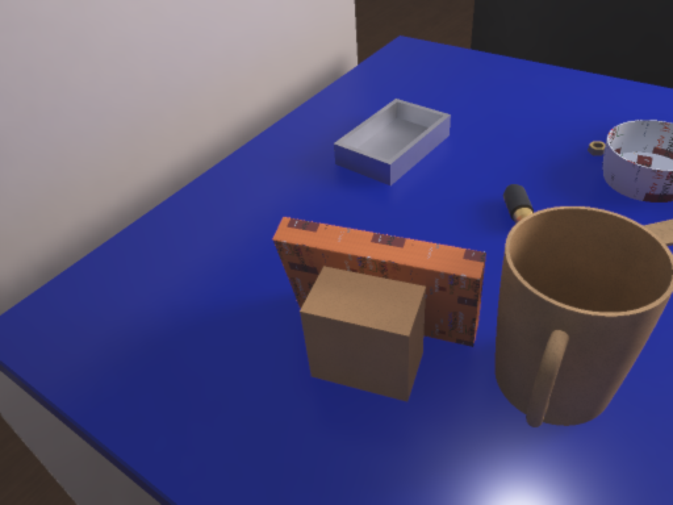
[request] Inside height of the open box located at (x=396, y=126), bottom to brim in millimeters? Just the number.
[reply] 21
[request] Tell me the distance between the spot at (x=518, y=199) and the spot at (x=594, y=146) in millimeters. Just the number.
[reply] 156
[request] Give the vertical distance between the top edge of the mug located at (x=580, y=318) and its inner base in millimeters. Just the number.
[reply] 112
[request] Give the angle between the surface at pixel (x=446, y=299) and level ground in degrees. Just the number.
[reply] 77
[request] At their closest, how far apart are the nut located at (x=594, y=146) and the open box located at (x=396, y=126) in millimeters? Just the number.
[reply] 152
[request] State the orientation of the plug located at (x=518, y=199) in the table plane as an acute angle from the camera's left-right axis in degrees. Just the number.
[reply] 89
